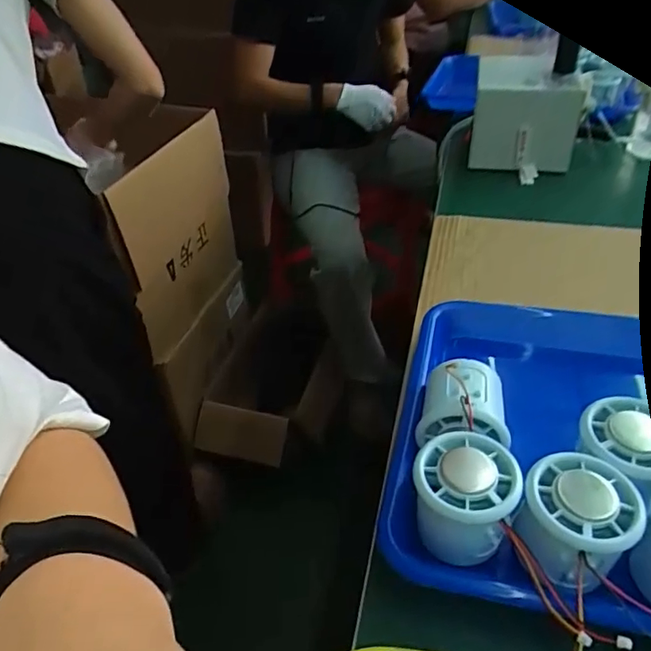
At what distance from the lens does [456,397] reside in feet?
1.11

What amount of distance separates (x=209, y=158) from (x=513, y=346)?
737 mm

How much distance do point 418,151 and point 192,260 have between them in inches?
25.74

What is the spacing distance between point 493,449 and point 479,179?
19.52 inches

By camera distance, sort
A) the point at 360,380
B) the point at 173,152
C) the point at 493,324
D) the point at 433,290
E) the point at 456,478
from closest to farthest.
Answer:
the point at 456,478, the point at 493,324, the point at 433,290, the point at 173,152, the point at 360,380

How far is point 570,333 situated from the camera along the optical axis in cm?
43.9

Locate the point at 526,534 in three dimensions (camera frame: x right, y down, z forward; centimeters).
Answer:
(10.9, 11.3, 29.5)

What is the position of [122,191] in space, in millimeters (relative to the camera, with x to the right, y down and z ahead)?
(-308, -203, 828)

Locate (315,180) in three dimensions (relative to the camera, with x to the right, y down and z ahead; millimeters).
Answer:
(-23, -335, 1260)

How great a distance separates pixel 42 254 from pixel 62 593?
17.41 inches

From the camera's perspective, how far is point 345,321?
1311 mm

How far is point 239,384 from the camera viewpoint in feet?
4.85

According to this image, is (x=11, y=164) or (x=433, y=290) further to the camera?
(x=433, y=290)

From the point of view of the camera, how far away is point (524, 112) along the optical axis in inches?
25.59

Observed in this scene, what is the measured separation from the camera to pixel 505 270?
575 mm

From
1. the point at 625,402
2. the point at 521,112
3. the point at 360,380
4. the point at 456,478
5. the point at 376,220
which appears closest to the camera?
the point at 456,478

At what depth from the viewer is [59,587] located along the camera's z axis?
0.17m

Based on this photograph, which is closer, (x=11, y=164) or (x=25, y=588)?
(x=25, y=588)

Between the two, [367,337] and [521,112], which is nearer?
[521,112]

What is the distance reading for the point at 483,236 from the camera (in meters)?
0.56

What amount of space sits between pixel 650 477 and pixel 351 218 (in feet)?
3.06

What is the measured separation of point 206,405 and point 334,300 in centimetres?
38.1

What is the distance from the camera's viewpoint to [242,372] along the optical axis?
4.776ft
